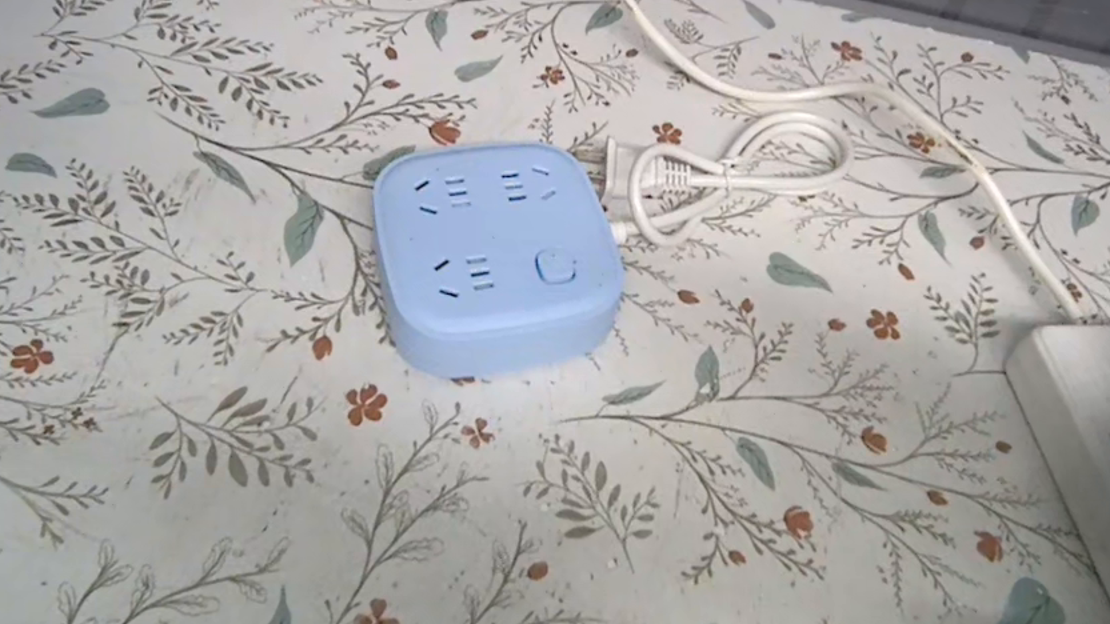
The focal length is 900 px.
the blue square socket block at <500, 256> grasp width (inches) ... 3.8
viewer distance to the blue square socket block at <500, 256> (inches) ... 14.6
